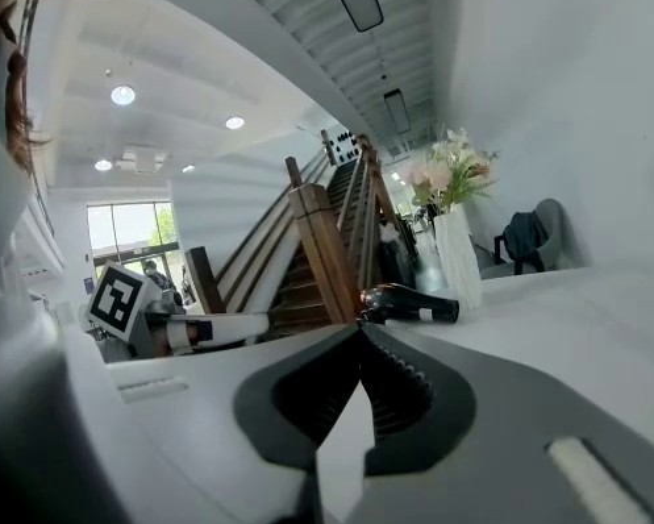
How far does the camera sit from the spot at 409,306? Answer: Along the camera's viewing axis, the spot at 409,306 is 40 cm out.
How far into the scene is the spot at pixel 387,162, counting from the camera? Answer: The spot at pixel 387,162 is at a depth of 407 cm.
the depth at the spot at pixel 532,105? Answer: Along the camera's viewing axis, the spot at pixel 532,105 is 45 cm out.
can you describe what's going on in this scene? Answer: a dark gripper is reaching over a white surface that has a dark bottle-like object and a white vase of flowers on it. behind that there's a wooden staircase going up in a bright room with white walls, plus a chair off to the right and windows on the left.
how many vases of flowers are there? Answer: there's one vase of flowers.
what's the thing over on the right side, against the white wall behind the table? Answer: it's a grey chair with something dark draped over it.
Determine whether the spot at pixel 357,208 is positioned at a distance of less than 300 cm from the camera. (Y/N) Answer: Y
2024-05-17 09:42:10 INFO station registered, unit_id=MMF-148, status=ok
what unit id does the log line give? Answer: the unit id is MMF-148.
